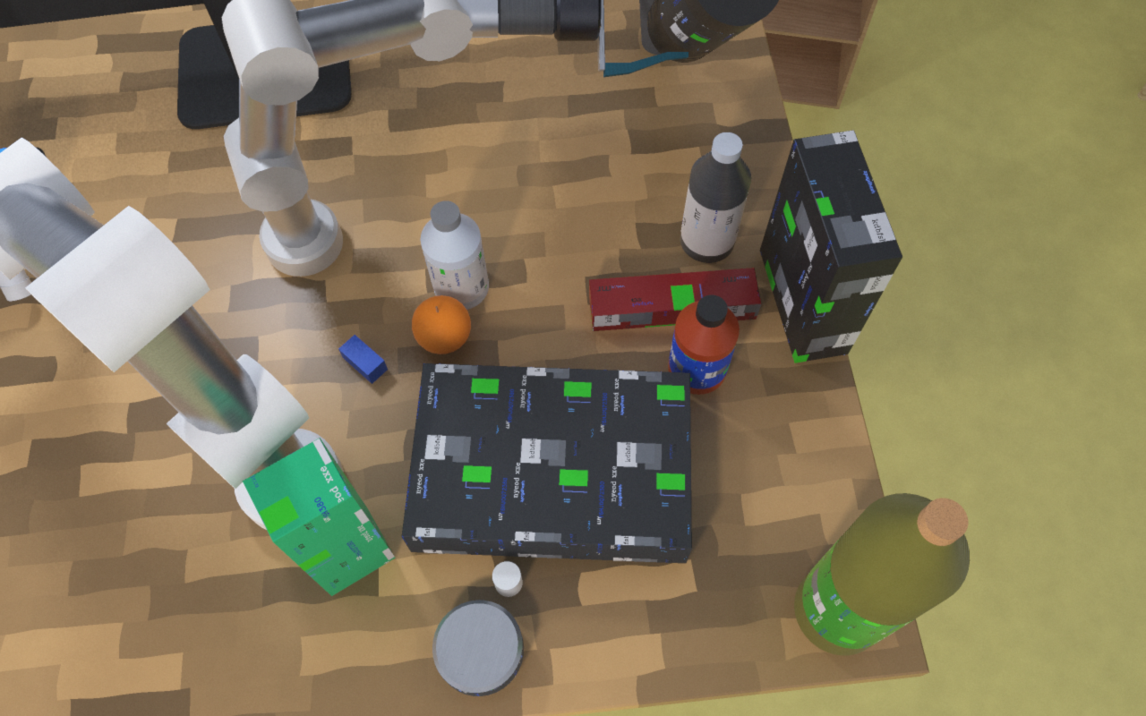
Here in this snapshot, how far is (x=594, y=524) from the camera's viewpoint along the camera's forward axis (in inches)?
36.49

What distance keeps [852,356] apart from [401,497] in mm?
1374

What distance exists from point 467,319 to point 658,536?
0.317 m

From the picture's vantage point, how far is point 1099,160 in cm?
233.9

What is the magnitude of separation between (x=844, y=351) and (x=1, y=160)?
82.7cm

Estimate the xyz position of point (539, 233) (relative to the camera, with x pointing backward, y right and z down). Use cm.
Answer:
(-114.4, -4.0, -14.9)

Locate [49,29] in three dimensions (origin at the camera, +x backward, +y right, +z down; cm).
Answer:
(-129.5, -70.6, -44.4)

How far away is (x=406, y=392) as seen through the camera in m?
1.054

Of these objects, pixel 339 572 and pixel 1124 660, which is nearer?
pixel 339 572

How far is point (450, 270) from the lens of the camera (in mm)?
1020

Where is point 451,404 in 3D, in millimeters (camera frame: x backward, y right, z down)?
(-983, -124, 47)

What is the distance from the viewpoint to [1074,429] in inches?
80.05

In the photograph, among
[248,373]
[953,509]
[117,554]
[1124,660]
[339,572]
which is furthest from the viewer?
[1124,660]

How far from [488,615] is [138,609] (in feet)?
1.159

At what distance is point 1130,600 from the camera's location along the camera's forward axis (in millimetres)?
1875

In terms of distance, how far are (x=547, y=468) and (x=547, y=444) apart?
2.6 cm

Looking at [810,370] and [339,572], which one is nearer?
[339,572]

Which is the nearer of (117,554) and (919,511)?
(919,511)

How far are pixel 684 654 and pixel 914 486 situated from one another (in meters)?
1.209

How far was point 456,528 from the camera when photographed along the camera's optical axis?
0.926 meters

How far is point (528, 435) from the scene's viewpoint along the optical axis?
968 mm

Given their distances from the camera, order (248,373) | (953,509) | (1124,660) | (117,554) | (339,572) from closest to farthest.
1. (953,509)
2. (248,373)
3. (339,572)
4. (117,554)
5. (1124,660)

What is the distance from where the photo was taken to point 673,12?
38.93 inches
